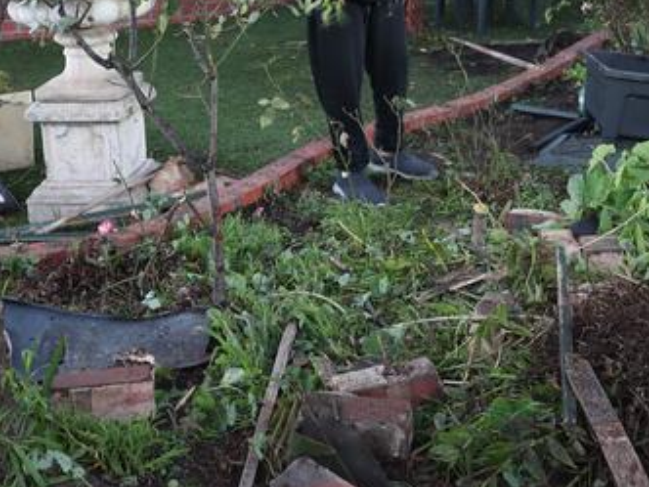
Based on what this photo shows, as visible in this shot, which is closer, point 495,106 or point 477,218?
point 477,218

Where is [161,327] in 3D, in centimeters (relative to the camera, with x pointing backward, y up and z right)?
(-352, -24, -47)

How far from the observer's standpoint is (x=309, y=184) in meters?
5.20

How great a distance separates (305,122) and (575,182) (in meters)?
2.40

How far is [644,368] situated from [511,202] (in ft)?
6.02

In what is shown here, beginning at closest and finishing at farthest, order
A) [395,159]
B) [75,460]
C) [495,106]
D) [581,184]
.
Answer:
1. [75,460]
2. [581,184]
3. [395,159]
4. [495,106]

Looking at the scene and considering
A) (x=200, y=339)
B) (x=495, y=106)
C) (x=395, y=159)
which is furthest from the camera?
(x=495, y=106)

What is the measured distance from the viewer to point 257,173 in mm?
5125

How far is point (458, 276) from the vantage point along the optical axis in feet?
12.7

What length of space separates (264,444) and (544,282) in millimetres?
1097

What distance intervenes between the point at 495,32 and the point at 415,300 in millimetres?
6262

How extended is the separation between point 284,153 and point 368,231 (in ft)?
5.07

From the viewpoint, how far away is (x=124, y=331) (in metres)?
3.51

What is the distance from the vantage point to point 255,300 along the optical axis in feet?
11.9

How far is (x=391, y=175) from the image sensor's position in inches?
204

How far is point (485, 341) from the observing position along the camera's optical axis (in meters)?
3.31

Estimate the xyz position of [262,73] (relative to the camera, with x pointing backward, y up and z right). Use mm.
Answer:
(-7866, 1123, -406)

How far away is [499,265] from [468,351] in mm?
571

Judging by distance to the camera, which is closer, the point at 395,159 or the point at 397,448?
the point at 397,448

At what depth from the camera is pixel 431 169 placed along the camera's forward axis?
206 inches

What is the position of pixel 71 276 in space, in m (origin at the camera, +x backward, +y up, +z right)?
(-4.04, -0.11, -0.83)

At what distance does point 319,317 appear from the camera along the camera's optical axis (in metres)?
3.54

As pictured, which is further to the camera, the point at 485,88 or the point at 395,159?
the point at 485,88
